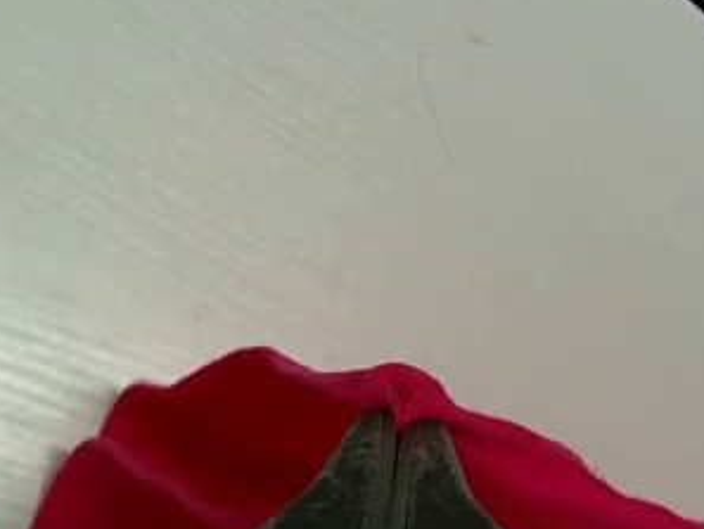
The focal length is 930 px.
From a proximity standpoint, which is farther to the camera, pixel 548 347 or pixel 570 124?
pixel 570 124

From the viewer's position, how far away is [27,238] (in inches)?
9.01

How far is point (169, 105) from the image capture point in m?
0.254

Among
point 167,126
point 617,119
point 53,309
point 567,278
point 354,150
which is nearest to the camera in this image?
point 53,309

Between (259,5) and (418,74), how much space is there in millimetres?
54

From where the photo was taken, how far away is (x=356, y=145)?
0.279 metres

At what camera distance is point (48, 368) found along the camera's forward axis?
0.734 feet

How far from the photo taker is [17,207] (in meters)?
0.230

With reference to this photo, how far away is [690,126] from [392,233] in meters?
0.148

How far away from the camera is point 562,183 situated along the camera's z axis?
315 mm

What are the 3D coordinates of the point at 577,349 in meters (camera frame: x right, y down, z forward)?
(0.075, 0.028, 0.302)

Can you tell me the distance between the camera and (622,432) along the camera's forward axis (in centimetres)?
30.3

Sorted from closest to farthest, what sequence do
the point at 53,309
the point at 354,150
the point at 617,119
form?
1. the point at 53,309
2. the point at 354,150
3. the point at 617,119

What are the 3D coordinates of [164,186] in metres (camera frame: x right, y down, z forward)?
(-0.048, -0.020, 0.248)

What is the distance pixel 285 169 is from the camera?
0.266 metres

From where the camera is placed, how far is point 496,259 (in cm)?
29.5

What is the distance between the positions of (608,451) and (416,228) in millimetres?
98

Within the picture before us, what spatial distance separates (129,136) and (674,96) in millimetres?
212

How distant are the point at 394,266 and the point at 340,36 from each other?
0.071 meters

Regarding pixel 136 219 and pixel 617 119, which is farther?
pixel 617 119

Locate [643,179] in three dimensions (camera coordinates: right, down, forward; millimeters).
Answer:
(107, -31, 335)

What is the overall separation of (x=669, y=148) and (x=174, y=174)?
0.630ft
